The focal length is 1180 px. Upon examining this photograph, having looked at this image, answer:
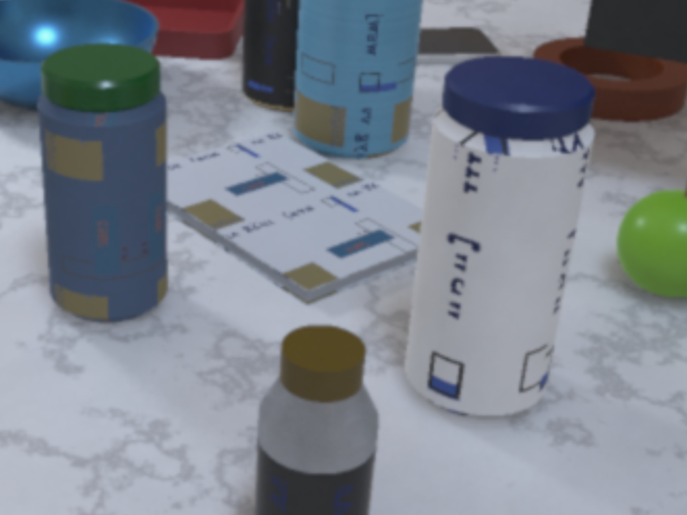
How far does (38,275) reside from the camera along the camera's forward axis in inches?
24.79

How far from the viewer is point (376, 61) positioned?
2.457 feet

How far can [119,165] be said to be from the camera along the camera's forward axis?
0.546 meters

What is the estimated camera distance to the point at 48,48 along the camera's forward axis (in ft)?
2.931

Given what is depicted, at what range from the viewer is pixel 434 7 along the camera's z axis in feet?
3.562

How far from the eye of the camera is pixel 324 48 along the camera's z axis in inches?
29.51

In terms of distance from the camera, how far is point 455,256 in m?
0.507

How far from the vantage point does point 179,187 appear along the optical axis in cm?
71.2

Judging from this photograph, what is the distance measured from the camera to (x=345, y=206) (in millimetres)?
705
